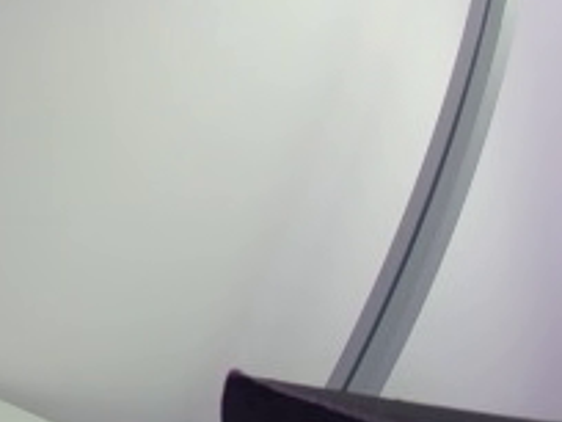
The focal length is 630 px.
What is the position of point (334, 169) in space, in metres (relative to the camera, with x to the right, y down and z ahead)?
(0.086, -0.063, 0.979)

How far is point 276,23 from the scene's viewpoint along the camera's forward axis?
89.3 centimetres

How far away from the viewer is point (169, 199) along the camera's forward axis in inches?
33.21

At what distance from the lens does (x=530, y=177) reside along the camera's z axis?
47.51 inches

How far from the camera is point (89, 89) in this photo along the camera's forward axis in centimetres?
76.4

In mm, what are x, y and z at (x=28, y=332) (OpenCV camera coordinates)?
(-328, 163, 769)

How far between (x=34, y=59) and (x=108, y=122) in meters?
0.127

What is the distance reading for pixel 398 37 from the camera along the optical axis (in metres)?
1.015

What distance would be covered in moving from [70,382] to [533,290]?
3.156 feet

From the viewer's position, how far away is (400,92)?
1.031 meters

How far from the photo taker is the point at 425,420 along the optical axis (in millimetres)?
69

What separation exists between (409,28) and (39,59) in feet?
2.019

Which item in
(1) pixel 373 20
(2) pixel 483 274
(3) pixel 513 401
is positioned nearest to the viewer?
(1) pixel 373 20

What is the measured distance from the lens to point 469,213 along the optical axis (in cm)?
112.0

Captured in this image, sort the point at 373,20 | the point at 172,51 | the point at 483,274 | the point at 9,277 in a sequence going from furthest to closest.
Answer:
the point at 483,274
the point at 373,20
the point at 172,51
the point at 9,277

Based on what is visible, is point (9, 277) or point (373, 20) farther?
point (373, 20)

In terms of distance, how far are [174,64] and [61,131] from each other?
179mm

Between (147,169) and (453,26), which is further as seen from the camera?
(453,26)

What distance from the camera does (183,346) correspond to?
2.923ft

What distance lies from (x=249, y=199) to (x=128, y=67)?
0.257 meters

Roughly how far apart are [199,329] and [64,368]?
204 mm

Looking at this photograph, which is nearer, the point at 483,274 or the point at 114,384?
the point at 114,384

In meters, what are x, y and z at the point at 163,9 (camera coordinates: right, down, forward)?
(-0.144, -0.269, 0.801)
